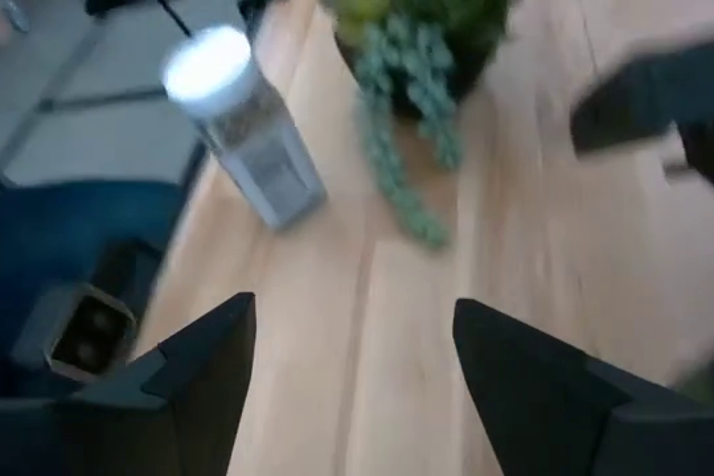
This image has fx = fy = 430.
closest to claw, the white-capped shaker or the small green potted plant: The white-capped shaker
